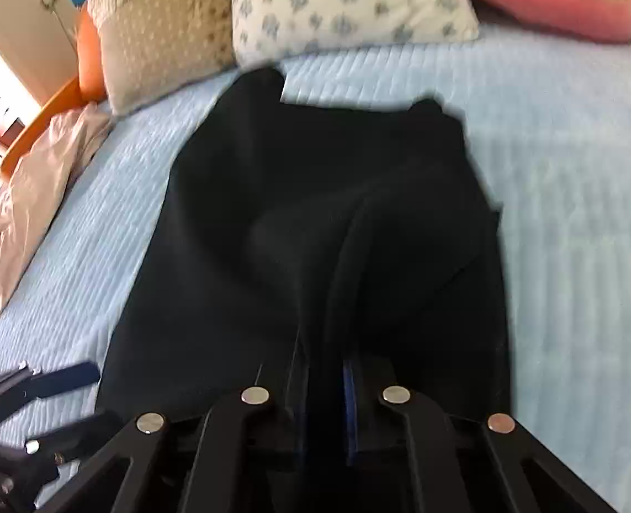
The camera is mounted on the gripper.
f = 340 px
- camera-nearest of the spot at (364, 48) and the spot at (577, 53): the spot at (577, 53)
- camera proximity the spot at (153, 195) vs the spot at (401, 435): the spot at (401, 435)
- estimated depth of the spot at (526, 469): 2 inches
